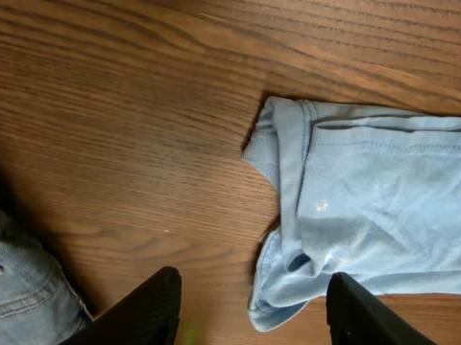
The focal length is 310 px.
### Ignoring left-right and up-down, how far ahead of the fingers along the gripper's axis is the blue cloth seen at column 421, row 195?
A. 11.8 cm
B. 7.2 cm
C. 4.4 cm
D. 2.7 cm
A

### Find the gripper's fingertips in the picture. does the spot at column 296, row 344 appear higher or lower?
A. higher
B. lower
B

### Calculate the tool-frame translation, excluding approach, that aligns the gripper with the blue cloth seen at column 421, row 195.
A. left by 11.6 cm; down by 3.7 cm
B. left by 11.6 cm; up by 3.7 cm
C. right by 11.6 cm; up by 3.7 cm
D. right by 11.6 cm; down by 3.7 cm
D

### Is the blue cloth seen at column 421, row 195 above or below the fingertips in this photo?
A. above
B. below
A

